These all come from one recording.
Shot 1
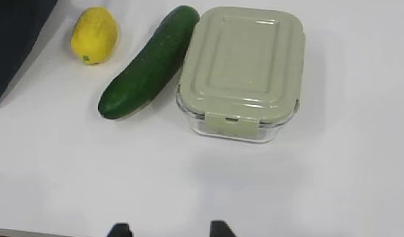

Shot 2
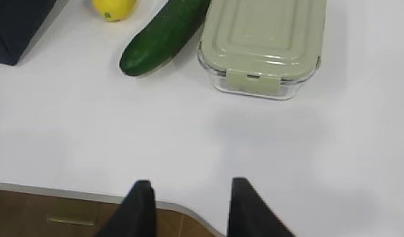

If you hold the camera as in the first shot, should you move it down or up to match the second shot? Down.
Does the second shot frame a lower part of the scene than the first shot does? Yes.
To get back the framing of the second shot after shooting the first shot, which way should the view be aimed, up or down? Down.
